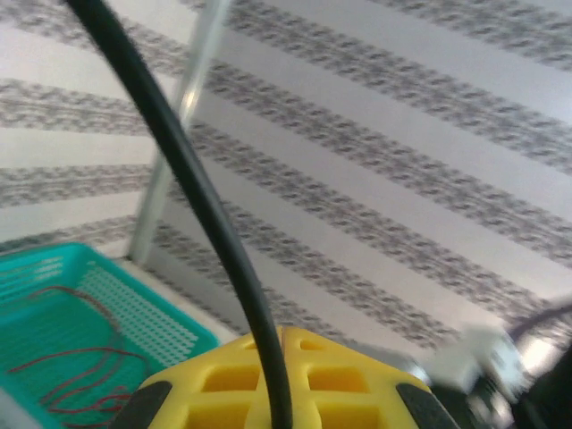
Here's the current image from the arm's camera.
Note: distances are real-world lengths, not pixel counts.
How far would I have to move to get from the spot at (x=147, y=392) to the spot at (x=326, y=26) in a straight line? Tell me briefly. ~716 mm
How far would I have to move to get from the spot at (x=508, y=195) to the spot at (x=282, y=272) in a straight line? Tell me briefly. ~456 mm
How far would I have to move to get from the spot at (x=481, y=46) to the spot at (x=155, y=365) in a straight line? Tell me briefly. ~764 mm
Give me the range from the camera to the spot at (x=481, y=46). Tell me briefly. 573 mm or so.
